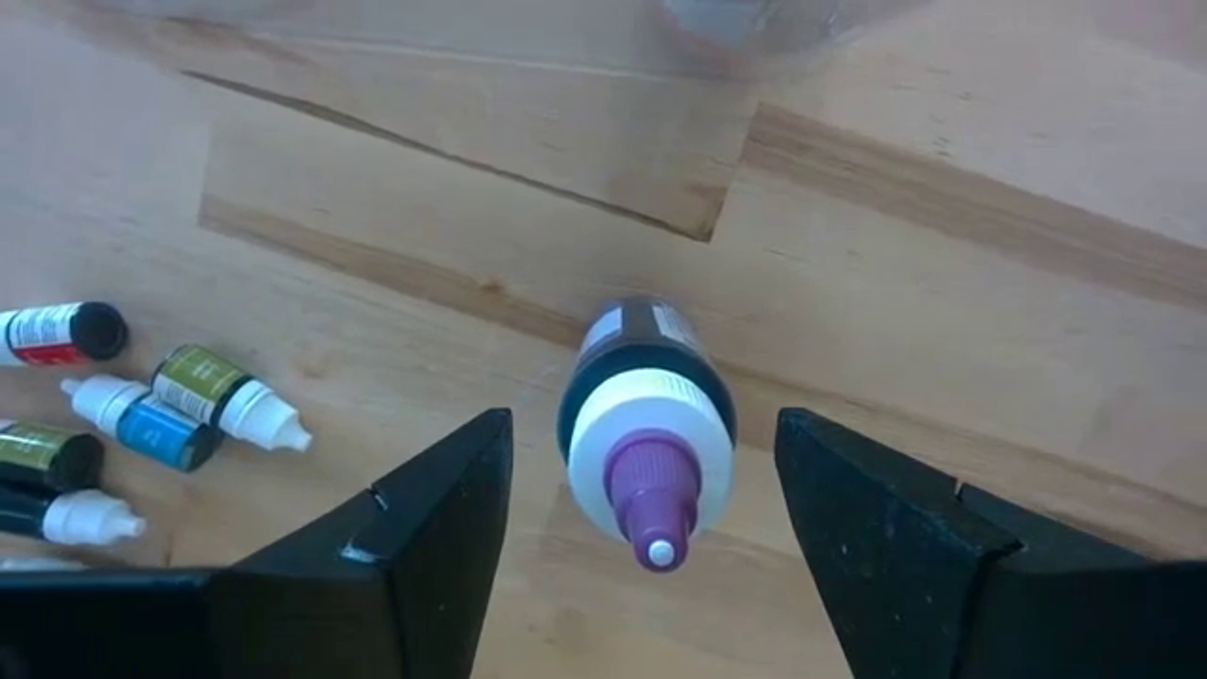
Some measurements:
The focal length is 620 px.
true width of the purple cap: 0.5 inches
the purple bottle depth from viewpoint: 3.7 inches
